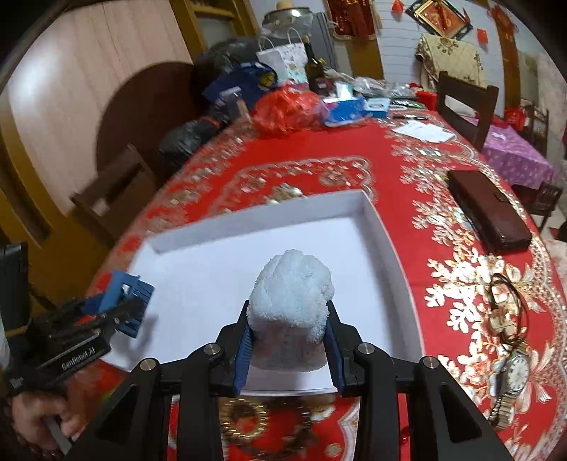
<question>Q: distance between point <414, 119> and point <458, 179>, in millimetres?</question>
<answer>~388 mm</answer>
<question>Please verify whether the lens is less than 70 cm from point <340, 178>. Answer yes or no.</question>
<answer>yes</answer>
